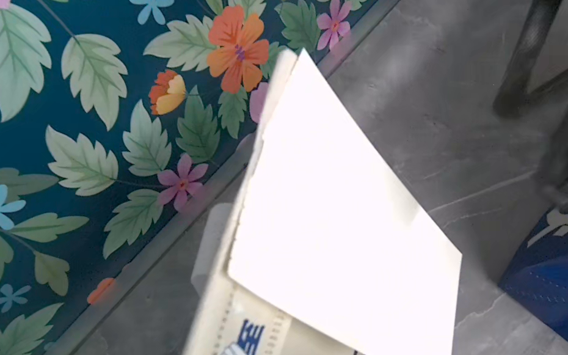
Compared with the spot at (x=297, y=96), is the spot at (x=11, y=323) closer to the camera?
No.

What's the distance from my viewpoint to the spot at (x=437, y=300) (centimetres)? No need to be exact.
19 centimeters.

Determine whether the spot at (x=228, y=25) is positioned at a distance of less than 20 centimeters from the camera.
No.

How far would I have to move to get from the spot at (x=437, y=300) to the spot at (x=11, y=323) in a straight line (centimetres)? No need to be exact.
38 centimeters.

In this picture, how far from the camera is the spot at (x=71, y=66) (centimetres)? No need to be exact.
34 centimeters.

